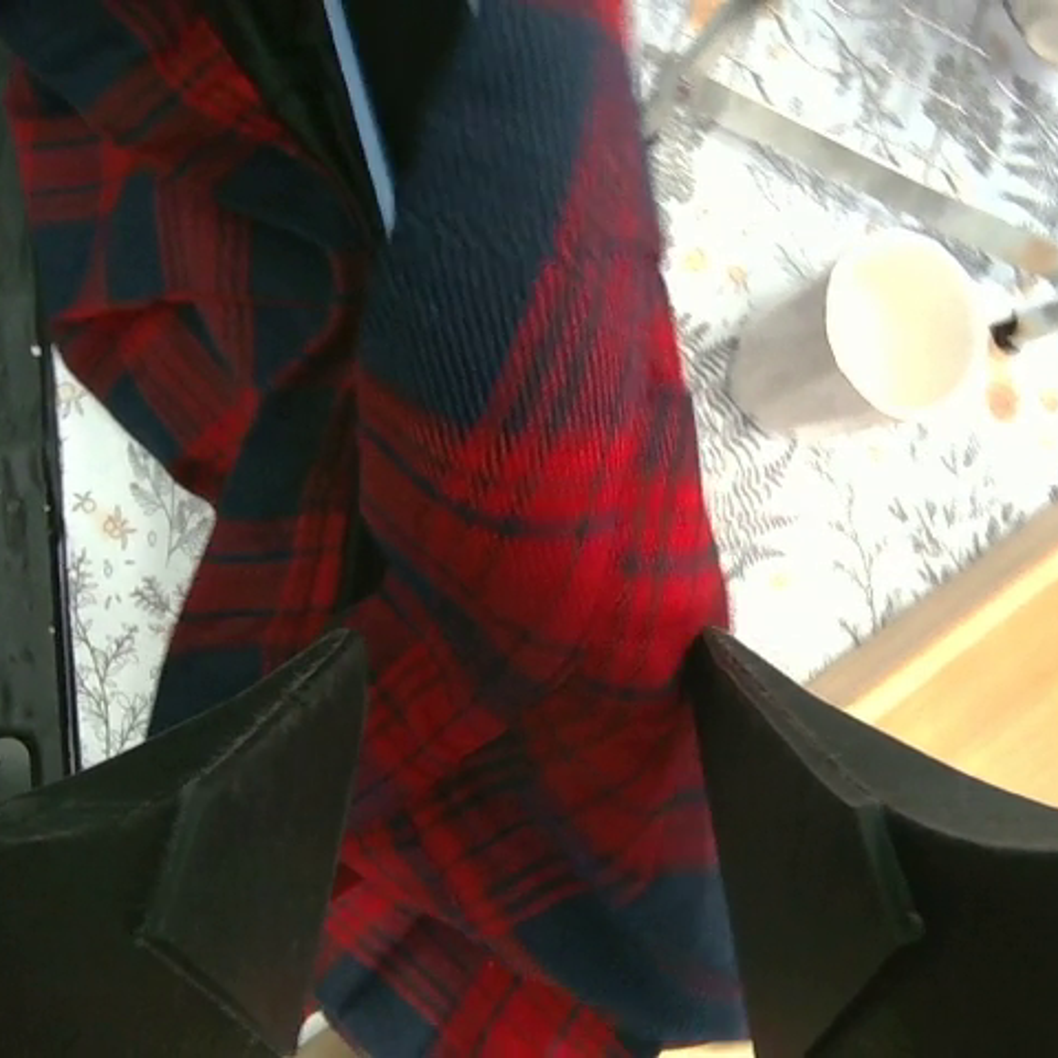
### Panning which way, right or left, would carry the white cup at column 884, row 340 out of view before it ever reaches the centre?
left

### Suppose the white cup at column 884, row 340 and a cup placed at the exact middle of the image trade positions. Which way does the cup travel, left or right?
right

